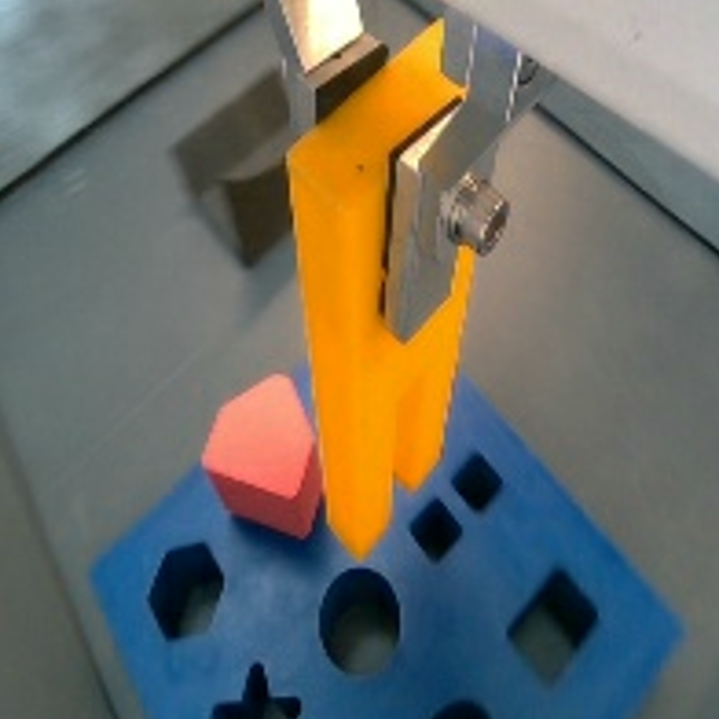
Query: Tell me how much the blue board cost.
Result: Can't tell from the photo.
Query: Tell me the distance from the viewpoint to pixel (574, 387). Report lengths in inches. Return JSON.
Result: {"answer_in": 16.0}
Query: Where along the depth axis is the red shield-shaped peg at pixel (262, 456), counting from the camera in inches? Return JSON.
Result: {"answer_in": 11.3}
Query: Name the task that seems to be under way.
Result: Inserting shaped pegs into a board.
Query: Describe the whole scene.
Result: A metal gripper holds a tall yellow-orange piece with two prongs above a blue board with holes of various shapes. A pinkish-red block with an angular outline is at the board's far left edge. The board rests on a grey surface, with a blurry dark object farther back.
